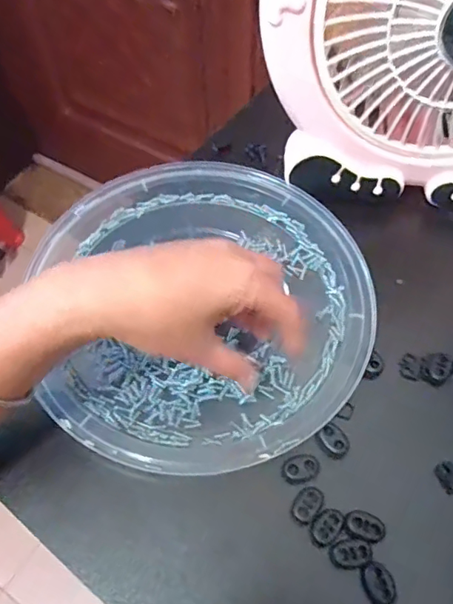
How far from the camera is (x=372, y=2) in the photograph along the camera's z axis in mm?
320

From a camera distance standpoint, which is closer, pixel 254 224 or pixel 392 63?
pixel 392 63

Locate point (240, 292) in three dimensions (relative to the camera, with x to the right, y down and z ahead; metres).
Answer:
(0.007, -0.004, 0.261)

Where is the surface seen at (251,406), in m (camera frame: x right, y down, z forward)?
(0.016, 0.067, 0.318)

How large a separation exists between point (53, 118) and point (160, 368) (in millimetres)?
1330

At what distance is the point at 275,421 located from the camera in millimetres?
311

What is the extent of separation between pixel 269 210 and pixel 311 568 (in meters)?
0.272

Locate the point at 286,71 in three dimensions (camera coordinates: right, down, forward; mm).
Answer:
(42, -159, 361)

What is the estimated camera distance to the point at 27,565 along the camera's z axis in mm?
961

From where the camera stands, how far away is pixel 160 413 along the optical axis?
31.6 centimetres

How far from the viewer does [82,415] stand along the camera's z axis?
31.3 cm

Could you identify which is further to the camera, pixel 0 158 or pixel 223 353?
pixel 0 158

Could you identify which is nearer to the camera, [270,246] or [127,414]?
[127,414]

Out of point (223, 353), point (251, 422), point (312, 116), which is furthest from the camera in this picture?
point (312, 116)

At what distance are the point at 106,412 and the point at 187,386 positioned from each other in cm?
5.5

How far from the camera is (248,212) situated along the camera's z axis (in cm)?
40.7

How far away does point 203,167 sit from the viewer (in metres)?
0.417

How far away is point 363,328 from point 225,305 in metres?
0.121

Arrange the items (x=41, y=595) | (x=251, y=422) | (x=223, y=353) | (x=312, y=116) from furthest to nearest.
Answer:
(x=41, y=595) → (x=312, y=116) → (x=251, y=422) → (x=223, y=353)

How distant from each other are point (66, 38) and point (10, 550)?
123.0 cm

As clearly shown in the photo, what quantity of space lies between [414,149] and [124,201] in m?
0.223

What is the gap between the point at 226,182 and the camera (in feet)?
1.358

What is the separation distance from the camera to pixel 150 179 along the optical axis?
41.1 centimetres
